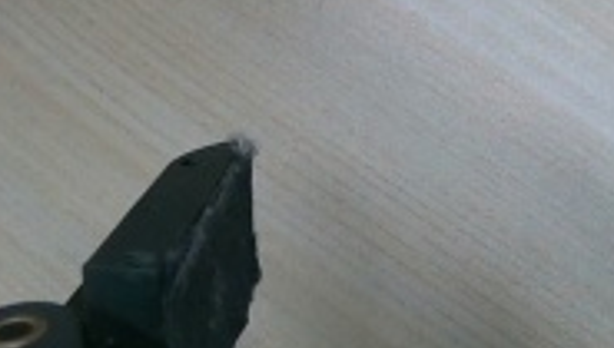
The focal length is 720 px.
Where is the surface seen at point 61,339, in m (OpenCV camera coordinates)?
(-0.021, 0.015, 0.067)

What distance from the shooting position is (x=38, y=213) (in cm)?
13.9

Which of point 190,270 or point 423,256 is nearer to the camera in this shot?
point 190,270

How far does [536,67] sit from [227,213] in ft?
0.274

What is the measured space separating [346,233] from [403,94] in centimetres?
3.0

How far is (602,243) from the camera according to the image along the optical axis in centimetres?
13.2

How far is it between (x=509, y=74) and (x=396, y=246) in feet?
0.139

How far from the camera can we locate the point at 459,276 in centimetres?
13.2

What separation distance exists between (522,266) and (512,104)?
0.106ft

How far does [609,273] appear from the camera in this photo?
0.130 meters

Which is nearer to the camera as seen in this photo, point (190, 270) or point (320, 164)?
point (190, 270)

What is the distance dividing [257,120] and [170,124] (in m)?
0.016

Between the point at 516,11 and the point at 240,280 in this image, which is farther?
the point at 516,11

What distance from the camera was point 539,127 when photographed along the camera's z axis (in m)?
0.139

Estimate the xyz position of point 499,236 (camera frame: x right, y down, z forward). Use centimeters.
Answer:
(3.6, 1.2, 13.3)

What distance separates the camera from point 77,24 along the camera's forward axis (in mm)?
149

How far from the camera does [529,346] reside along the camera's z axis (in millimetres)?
128

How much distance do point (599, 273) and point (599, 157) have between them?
0.075ft

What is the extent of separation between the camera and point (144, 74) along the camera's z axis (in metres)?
0.146

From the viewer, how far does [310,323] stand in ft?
0.430

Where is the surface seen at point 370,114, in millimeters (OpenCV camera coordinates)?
(13, -12, 141)
